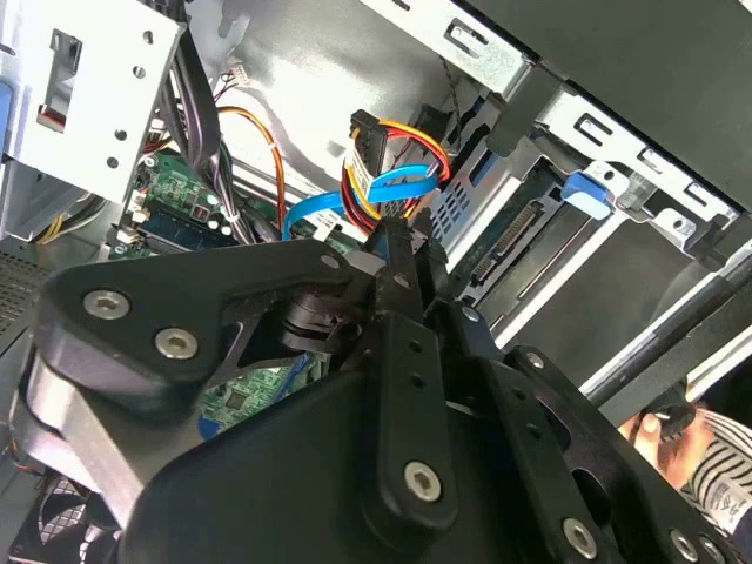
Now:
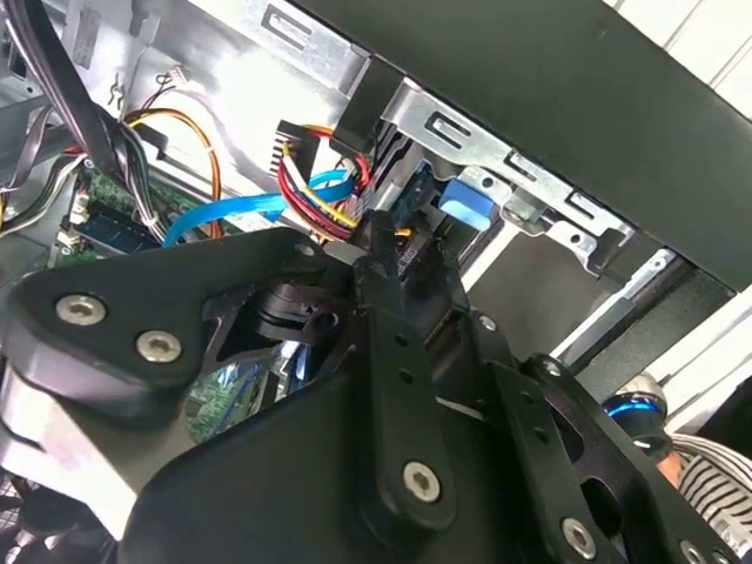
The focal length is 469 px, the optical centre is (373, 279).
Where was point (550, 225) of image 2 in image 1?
[652, 212]
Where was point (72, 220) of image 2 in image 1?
[134, 218]
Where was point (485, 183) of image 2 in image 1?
[607, 176]
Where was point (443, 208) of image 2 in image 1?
[568, 199]
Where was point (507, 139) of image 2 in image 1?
[647, 137]
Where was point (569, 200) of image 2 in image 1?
[687, 190]
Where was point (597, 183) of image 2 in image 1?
[718, 175]
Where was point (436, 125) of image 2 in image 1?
[583, 125]
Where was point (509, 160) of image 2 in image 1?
[641, 155]
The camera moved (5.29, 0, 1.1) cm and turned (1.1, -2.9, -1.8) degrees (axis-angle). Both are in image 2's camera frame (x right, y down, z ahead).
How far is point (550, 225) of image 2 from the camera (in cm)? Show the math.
In image 1: (652, 212)
Lens distortion: small
Corrected for the turn = (652, 212) rotated by (-1.1, 2.9, 1.8) degrees = (686, 229)
Shift in x = 686 - 550 = 136 px
Pixels from centre = 686 - 373 = 313 px
Depth = (focal length · move right - pixels from centre · move ahead) / shift = (469 · 5.29 - 313 · 1.1) / 136 = (2481.01 - 344.3) / 136 = 2136.71 / 136 = 15.7 cm
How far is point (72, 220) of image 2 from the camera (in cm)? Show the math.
In image 1: (134, 218)
Lens distortion: small
Corrected for the turn = (134, 218) rotated by (-1.1, 2.9, 1.8) degrees = (166, 222)
Shift in x = 166 - 72 = 94 px
Pixels from centre = 166 - 373 = -207 px
Depth = (focal length · move right - pixels from centre · move ahead) / shift = (469 · 5.29 - (-207) · 1.1) / 94 = (2481.01 - (-227.7)) / 94 = 2708.71 / 94 = 28.8 cm
